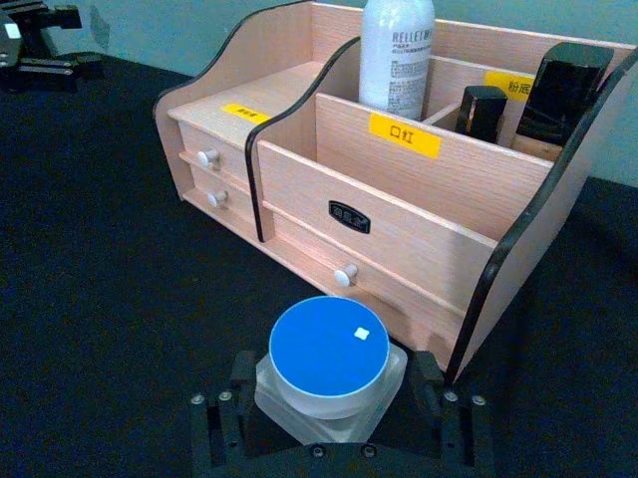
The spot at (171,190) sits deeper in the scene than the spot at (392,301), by 13.3 cm.
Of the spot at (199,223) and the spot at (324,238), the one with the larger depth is the spot at (199,223).
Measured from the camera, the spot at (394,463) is 10.1 cm away.
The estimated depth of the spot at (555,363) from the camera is 22.0 cm.
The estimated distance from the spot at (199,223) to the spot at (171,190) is 6.6 cm.
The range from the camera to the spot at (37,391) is 22.3 cm.
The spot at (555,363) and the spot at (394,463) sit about 16.6 cm from each other.
